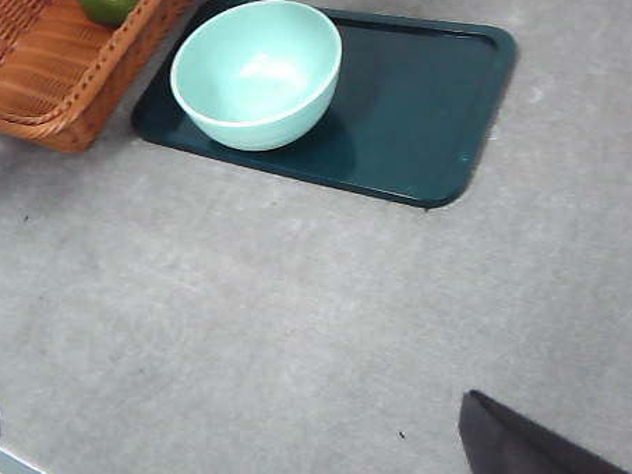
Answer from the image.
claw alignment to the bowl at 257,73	right: 0.9 inches and up: 1.3 inches
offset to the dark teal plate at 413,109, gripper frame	right: 5.2 inches, up: 0.4 inches and forward: 14.1 inches
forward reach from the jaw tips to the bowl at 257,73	16.1 inches
